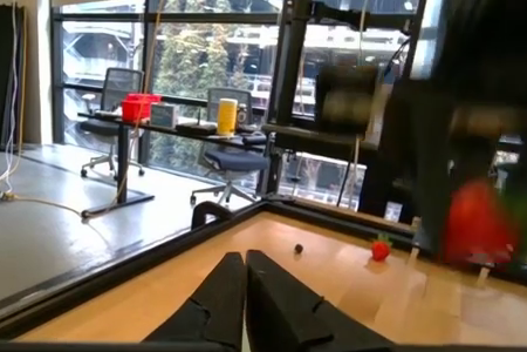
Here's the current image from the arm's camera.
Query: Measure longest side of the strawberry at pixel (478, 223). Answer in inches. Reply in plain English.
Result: The maximum extent of the strawberry at pixel (478, 223) is roughly 1.6 in.
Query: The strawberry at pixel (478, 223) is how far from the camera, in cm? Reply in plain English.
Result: From the viewpoint of this photo, the strawberry at pixel (478, 223) is 18.6 cm away.
